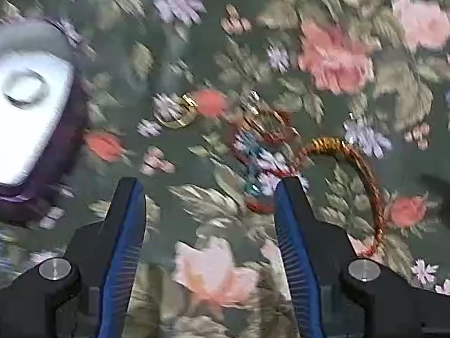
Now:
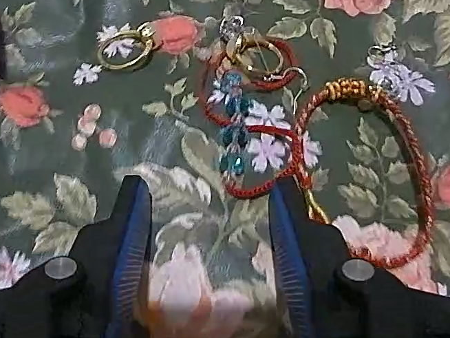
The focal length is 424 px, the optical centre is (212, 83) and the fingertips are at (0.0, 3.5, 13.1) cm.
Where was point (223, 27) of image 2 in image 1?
[243, 99]
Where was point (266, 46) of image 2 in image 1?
[273, 114]
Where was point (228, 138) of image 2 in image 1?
[247, 172]
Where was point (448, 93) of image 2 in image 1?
[402, 149]
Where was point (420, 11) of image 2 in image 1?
[386, 89]
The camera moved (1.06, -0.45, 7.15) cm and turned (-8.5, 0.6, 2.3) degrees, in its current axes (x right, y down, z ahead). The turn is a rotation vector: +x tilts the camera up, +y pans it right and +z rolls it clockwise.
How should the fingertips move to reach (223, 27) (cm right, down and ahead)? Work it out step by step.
In image 1: (243, 99)
Lens distortion: small
Corrected for the turn = (243, 99) rotated by (8.5, -0.6, -2.3) degrees = (238, 35)
Disparity in x = 238 − 223 = 15 px
Pixels from centre = 238 − 212 = 26 px
Depth = (focal length × move right − pixels from centre × move ahead) ÷ disparity = (424 × 1.06 − 26 × 7.15) ÷ 15 = (449.44 − 185.9) ÷ 15 = 263.54 ÷ 15 = 17.6 cm
Right of the camera = (x − centre x) × depth ÷ focal length = (223 − 212) × 17.6 ÷ 424 = 0.5 cm
Down from the camera = (y − centre y) × depth ÷ focal length = (27 − 83) × 17.6 ÷ 424 = -2.3 cm
From the fingertips = (right, down, depth) − fingertips = (0.5, -2.3, 17.6) − (0.0, 3.5, 13.1) = (0.5, -5.8, 4.5) cm
Would closing now pinch that exact spot? no
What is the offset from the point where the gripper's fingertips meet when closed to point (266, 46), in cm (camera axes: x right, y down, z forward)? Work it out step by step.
In image 1: (273, 114)
Lens distortion: small
Corrected for the turn = (273, 114) rotated by (8.5, -0.6, -2.3) degrees = (268, 49)
Disparity in y = 49 − 46 = 3 px, too small to triangulate
Depth ≈ 16.3 cm
Right of the camera = (x − centre x) × depth ÷ focal length = (266 − 212) × 16.3 ÷ 424 = 2.1 cm
Down from the camera = (y − centre y) × depth ÷ focal length = (46 − 83) × 16.3 ÷ 424 = -1.4 cm
From the fingertips = (right, down, depth) − fingertips = (2.1, -1.4, 16.3) − (0.0, 3.5, 13.1) = (2.1, -4.9, 3.2) cm
Would closing now pinch that exact spot? no
